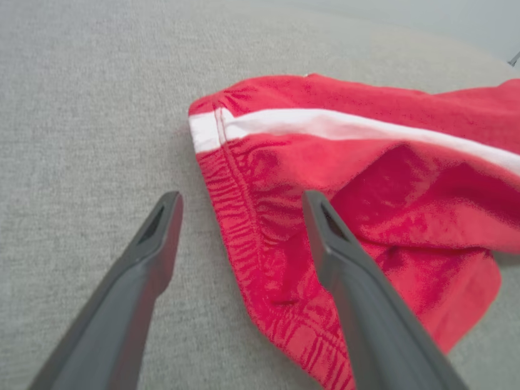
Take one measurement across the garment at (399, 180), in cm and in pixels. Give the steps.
Real size ≈ 13.9 cm
Edge pixels: (362, 84), (460, 338)
Size in the image = √((460 - 362)² + (338 - 84)²) = 272 px
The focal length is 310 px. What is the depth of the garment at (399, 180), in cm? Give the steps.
Distance from the camera = focal length · real size / size in the image = 310 · 13.9 / 272 = 15.8 cm
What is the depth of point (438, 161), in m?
0.145
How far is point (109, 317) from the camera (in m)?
0.063
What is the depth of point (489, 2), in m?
0.806
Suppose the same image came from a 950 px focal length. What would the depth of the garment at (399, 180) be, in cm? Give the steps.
Distance from the camera = focal length · real size / size in the image = 950 · 13.9 / 272 = 48.5 cm
